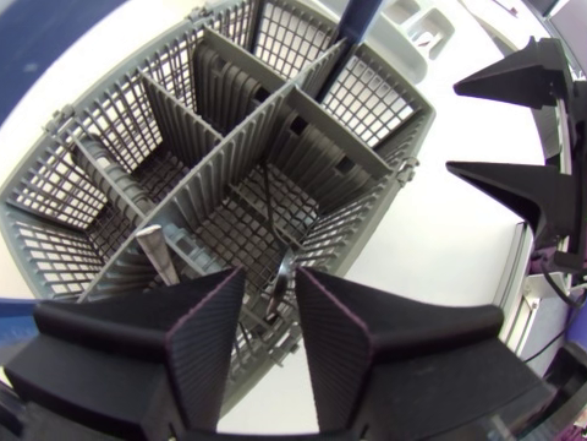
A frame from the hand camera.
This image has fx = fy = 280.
(1) which of the spot at pixel (x=160, y=125) and the spot at pixel (x=114, y=42) does the camera see from farther away
[A] the spot at pixel (x=114, y=42)
[B] the spot at pixel (x=160, y=125)
Solution: [A] the spot at pixel (x=114, y=42)
(2) which of the spot at pixel (x=467, y=81) and the spot at pixel (x=502, y=218) does the camera see from farther away
[A] the spot at pixel (x=467, y=81)
[B] the spot at pixel (x=502, y=218)
Solution: [B] the spot at pixel (x=502, y=218)
(3) which of the spot at pixel (x=61, y=200) and the spot at pixel (x=401, y=48) does the camera see from farther away
[A] the spot at pixel (x=401, y=48)
[B] the spot at pixel (x=61, y=200)
Solution: [A] the spot at pixel (x=401, y=48)
(4) Guess how far the spot at pixel (x=473, y=218) is from the lens.
[A] 0.30 m
[B] 0.62 m
[C] 0.43 m
Solution: [A] 0.30 m
(5) In the actual world, the spot at pixel (x=502, y=218) is how far from the spot at pixel (x=467, y=81)?
[A] 0.13 m
[B] 0.98 m
[C] 0.50 m
[D] 0.26 m
Solution: [D] 0.26 m
